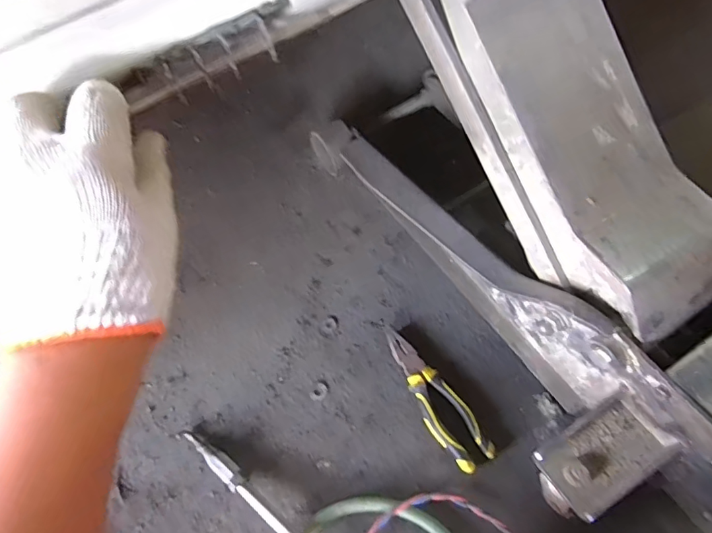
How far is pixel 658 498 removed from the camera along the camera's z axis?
0.567m

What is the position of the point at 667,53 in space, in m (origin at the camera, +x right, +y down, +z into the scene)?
(0.695, -0.475, 1.092)

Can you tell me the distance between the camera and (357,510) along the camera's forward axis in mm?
582

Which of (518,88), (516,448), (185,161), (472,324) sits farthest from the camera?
(185,161)

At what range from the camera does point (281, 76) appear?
95.6 centimetres

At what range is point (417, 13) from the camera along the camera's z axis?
0.514 m

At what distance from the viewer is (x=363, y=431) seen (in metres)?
0.633

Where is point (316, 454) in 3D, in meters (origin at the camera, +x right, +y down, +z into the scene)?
(-0.050, 0.239, 0.624)

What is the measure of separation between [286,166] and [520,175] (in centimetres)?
45.3

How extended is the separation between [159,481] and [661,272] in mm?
623

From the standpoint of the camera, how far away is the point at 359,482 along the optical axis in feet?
1.984

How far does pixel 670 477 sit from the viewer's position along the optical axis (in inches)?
20.71

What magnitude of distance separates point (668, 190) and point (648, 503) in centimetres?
36.0

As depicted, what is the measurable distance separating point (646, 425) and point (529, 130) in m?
0.331

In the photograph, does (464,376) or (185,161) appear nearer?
(464,376)

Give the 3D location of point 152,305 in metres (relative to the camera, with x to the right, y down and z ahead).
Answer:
(-0.099, 0.019, 0.238)

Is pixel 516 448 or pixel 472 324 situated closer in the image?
pixel 516 448

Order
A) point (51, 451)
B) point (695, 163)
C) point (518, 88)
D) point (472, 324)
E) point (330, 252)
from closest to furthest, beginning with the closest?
point (51, 451), point (518, 88), point (472, 324), point (330, 252), point (695, 163)

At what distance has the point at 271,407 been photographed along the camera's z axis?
0.657 meters

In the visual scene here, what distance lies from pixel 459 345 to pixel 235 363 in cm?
31.5

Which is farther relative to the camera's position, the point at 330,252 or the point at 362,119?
the point at 362,119

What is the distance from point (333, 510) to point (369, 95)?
0.700 meters

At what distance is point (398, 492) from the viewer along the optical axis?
1.966 ft
